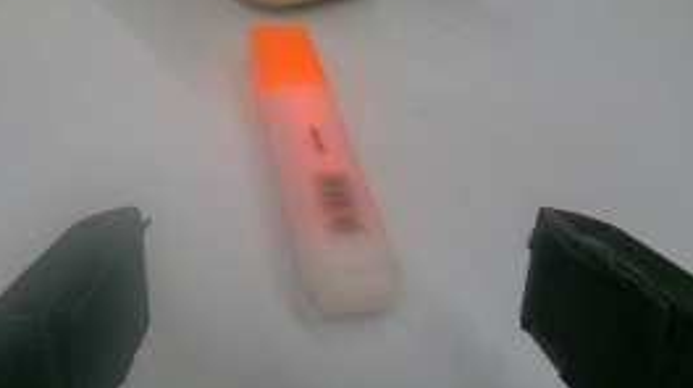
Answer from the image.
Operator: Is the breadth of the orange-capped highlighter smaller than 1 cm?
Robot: no
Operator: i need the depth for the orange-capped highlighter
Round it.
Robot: 16 cm.
